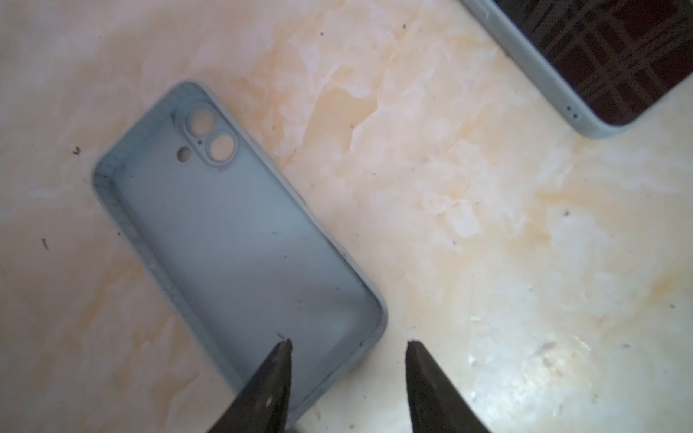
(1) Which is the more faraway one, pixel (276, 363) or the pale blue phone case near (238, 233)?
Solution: the pale blue phone case near (238, 233)
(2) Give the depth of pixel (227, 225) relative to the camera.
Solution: 12.7 cm
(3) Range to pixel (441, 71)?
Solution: 12.7 cm
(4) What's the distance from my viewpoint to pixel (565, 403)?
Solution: 10.9 cm
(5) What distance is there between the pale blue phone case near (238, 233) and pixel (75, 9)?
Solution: 16.1 cm
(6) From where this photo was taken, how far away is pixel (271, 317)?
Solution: 12.1 cm
